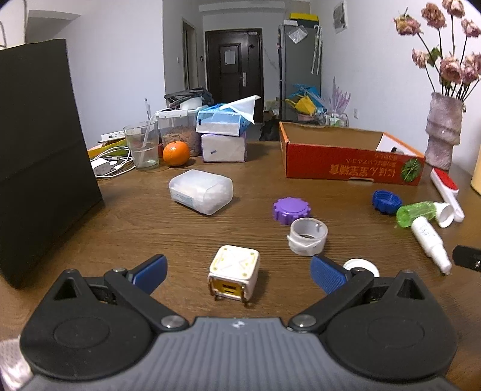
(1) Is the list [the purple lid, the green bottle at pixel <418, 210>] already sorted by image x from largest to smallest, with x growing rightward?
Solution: no
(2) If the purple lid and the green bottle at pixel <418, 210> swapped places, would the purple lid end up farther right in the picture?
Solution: yes
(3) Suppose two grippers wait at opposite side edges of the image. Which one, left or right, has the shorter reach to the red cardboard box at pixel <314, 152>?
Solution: right
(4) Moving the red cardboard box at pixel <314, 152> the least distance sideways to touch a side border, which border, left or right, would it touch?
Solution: right
